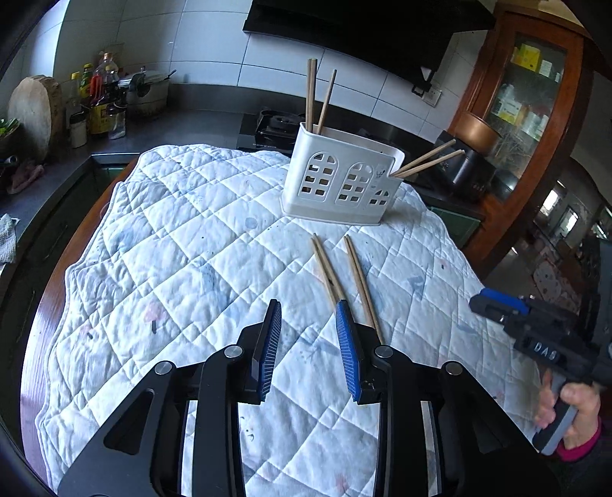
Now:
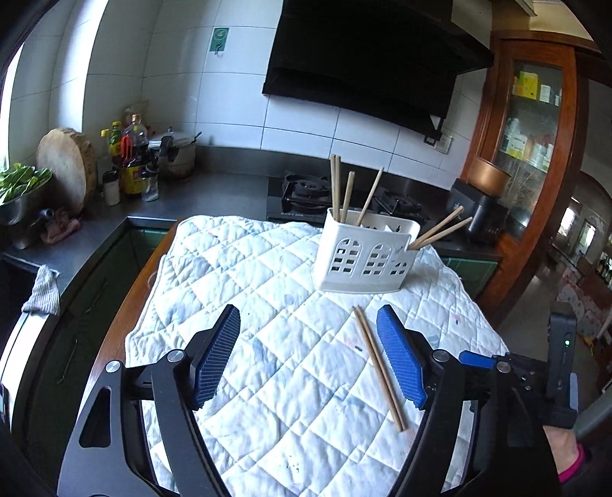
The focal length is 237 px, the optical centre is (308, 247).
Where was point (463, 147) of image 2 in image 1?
[452, 103]
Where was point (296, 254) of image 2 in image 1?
[264, 179]
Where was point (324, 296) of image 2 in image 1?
[292, 222]
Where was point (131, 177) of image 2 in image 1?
[98, 117]
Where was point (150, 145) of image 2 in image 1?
[121, 84]
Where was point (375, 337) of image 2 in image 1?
[351, 271]
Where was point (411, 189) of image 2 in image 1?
[395, 136]
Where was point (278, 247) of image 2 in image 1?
[245, 173]
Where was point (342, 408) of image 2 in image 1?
[309, 355]
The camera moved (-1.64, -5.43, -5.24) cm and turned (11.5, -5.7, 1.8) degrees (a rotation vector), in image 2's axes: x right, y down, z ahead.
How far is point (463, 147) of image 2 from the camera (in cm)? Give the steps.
In image 1: (452, 103)
Lens distortion: too large to triangulate
Depth by eye ~ 110.2 cm
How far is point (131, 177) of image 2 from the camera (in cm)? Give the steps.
In image 1: (98, 117)
Lens distortion: too large to triangulate
Depth by eye ~ 60.0 cm
